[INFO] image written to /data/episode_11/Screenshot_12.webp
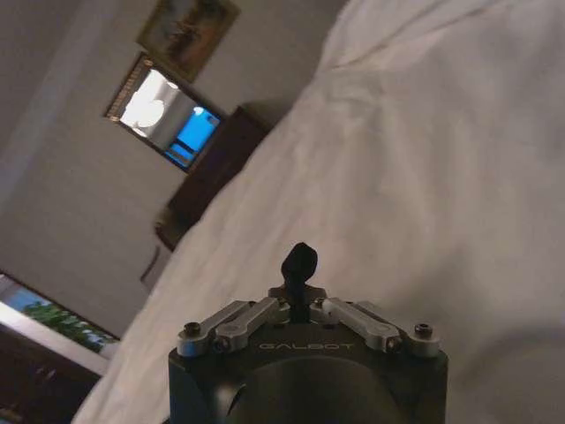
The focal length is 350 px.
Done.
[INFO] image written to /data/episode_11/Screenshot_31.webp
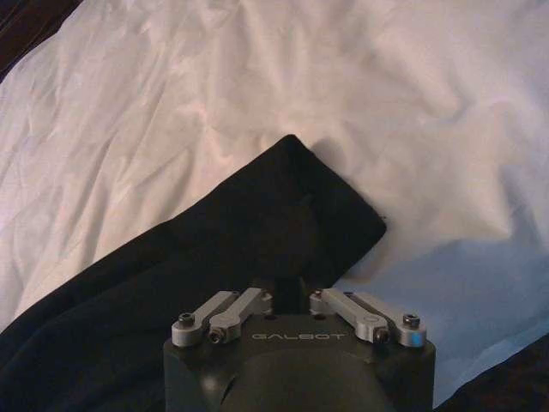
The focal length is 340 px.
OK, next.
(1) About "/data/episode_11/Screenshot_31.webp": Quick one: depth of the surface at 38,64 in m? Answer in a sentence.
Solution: The camera is 1.12 meters from the surface at 38,64.
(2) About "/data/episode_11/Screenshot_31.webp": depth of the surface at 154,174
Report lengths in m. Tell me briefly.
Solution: Approximately 0.44 meters.
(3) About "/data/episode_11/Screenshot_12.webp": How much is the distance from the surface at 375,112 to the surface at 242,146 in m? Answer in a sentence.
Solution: That's roughly 2.72 meters.
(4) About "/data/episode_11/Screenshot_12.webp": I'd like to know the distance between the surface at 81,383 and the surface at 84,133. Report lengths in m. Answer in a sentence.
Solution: It comes to 3.07 meters.
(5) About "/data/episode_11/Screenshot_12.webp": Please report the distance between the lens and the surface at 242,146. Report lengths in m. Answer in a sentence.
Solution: I'd estimate 3.03 meters.
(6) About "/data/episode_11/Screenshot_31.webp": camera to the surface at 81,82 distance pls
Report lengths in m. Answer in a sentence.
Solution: The depth is 0.77 meters.
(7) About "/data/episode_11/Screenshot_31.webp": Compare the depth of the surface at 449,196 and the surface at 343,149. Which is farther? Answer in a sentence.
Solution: The more distant is the surface at 343,149.
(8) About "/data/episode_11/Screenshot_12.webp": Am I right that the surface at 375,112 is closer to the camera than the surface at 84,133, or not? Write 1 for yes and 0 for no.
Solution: 1
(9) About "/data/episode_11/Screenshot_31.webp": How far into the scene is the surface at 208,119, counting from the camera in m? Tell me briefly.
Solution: Maybe 0.44 meters.
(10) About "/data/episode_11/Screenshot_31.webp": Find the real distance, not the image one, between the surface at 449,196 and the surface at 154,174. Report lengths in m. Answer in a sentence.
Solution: The distance is about 0.35 meters.
